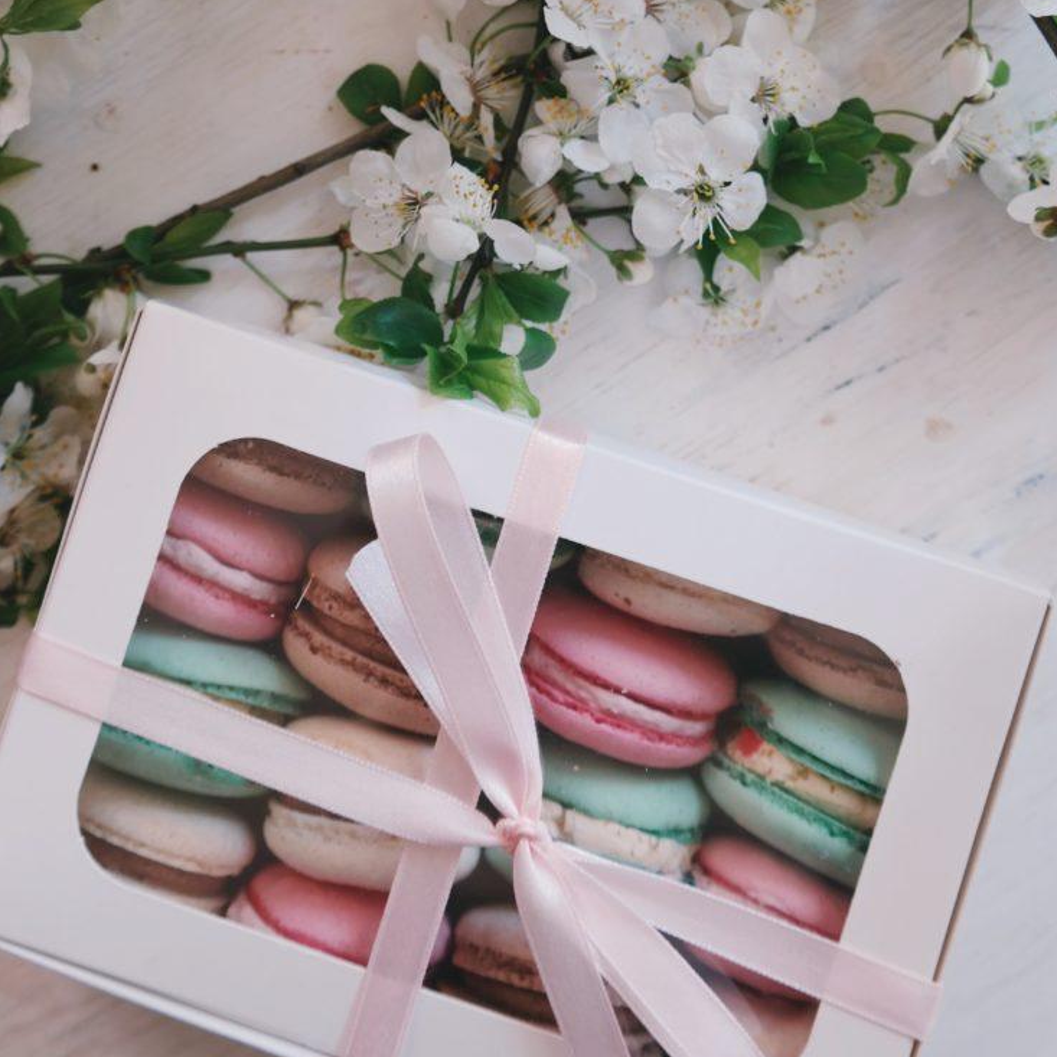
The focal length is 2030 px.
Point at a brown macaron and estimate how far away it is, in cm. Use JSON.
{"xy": [349, 645], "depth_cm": 41.9}
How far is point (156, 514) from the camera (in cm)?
41.5
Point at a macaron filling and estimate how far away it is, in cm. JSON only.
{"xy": [604, 698], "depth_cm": 41.7}
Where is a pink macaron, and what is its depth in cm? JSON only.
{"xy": [319, 913], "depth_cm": 41.7}
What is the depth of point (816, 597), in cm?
40.8
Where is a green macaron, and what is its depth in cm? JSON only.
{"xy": [617, 808], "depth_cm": 41.5}
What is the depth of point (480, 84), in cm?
48.3
